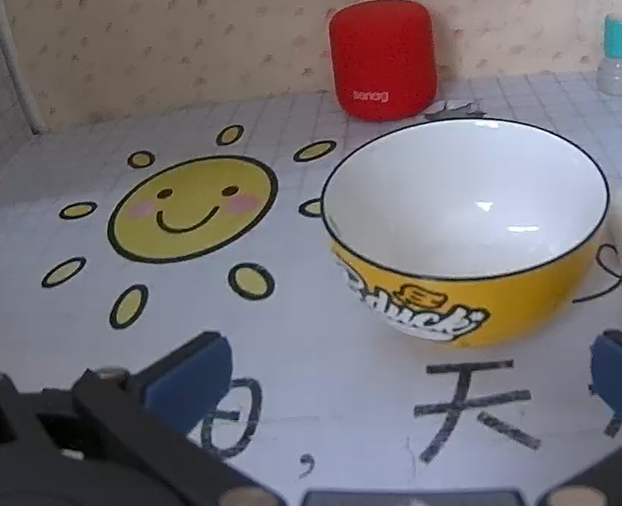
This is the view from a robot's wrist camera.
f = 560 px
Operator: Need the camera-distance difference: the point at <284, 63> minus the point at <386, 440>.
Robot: about 9.8 inches
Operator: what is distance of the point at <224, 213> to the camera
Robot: about 13.5 inches
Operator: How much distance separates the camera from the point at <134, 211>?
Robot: about 14.4 inches
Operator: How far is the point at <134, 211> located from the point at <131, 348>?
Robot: about 5.1 inches
